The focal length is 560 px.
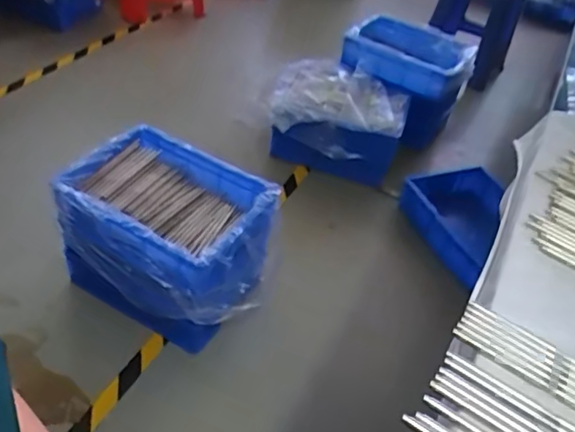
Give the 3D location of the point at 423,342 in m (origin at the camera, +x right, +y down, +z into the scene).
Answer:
(0.324, 0.301, 1.330)

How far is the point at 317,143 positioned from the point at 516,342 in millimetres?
1193

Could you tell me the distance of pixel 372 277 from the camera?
60.38 inches

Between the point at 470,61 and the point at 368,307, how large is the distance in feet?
2.72

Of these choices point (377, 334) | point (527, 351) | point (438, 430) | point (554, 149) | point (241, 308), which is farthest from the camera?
point (377, 334)

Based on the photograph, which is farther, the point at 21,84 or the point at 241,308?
the point at 21,84

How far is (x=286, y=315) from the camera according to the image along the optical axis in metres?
1.37

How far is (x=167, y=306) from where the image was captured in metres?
1.10

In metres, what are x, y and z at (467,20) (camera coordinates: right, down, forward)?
(0.631, -0.685, 1.951)

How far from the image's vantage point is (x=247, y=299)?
3.940ft

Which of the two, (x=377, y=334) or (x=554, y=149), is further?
(x=377, y=334)

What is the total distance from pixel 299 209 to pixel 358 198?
187 mm

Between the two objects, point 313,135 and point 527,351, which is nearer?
point 527,351

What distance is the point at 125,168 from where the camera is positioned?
4.009ft

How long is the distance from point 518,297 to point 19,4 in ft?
5.88

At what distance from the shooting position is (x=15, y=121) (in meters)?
1.69

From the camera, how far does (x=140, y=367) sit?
1.21 meters

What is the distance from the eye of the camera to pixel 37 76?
176.6 cm

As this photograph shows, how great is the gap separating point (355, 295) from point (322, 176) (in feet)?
1.29

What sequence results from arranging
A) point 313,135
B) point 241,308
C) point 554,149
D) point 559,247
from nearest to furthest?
1. point 559,247
2. point 554,149
3. point 241,308
4. point 313,135

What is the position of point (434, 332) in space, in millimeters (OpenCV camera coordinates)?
(354, 280, 1348)

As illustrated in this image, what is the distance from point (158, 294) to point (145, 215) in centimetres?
17.3

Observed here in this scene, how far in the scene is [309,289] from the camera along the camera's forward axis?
56.54 inches
